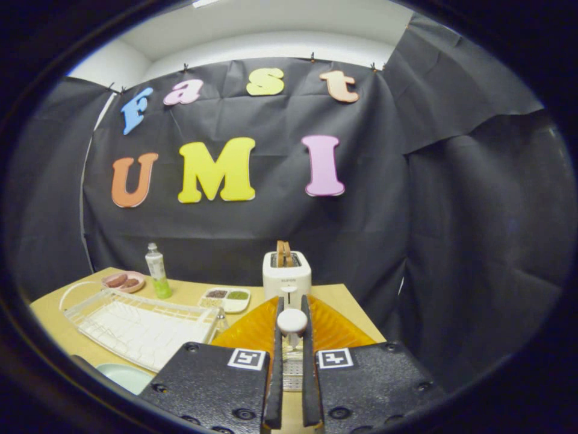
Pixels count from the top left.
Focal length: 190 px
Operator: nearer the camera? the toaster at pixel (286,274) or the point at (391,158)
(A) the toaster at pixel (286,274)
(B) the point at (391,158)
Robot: (A) the toaster at pixel (286,274)
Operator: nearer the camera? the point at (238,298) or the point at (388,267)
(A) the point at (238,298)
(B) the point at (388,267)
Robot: (A) the point at (238,298)
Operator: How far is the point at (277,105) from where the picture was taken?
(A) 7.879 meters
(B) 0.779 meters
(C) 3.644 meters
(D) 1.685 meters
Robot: (B) 0.779 meters
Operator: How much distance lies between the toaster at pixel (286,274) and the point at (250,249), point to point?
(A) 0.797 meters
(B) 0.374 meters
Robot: (B) 0.374 meters
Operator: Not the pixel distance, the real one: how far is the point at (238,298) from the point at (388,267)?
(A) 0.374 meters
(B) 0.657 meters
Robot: (B) 0.657 meters
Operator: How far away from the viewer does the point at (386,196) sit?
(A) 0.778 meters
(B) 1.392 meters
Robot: (A) 0.778 meters
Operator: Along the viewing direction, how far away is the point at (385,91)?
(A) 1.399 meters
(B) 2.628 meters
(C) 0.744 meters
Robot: (C) 0.744 meters
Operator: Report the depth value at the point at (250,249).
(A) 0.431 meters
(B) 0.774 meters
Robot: (B) 0.774 meters
